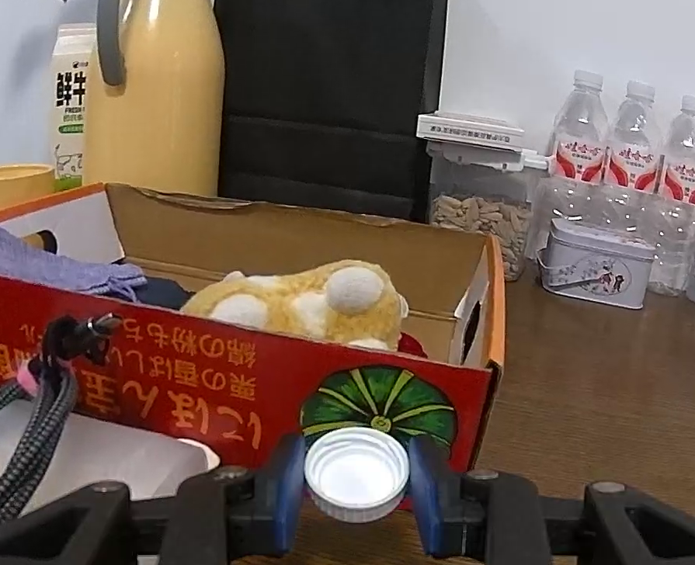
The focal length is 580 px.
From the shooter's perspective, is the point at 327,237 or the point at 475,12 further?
the point at 475,12

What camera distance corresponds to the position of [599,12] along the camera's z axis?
1.864 feet

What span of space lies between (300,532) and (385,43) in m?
0.475

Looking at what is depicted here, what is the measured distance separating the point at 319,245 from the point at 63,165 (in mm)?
372

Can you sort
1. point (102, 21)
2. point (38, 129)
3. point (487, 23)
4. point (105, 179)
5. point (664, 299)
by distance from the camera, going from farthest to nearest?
point (38, 129)
point (487, 23)
point (664, 299)
point (105, 179)
point (102, 21)

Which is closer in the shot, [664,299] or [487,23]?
[664,299]

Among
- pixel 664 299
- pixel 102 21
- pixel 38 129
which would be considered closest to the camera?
pixel 102 21

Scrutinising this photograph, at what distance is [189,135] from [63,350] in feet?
1.195

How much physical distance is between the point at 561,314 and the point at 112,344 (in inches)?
15.17

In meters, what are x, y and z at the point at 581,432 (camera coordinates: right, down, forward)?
(0.130, 0.083, 0.296)

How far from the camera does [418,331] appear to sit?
406mm

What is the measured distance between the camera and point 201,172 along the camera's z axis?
53.5 cm

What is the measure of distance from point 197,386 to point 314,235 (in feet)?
0.746

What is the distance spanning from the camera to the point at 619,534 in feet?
0.233

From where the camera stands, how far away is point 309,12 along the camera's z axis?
562mm

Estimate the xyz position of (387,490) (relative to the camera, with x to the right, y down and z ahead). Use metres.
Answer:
(0.008, 0.044, 0.118)

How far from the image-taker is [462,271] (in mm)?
417

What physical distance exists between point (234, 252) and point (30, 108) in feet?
2.051

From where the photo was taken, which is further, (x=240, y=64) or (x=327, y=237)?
(x=240, y=64)

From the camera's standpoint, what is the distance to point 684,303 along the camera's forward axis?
1.855 feet

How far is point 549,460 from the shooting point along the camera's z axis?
0.268m

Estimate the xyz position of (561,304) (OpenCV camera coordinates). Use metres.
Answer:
(0.197, 0.019, 0.509)

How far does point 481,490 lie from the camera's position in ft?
0.314
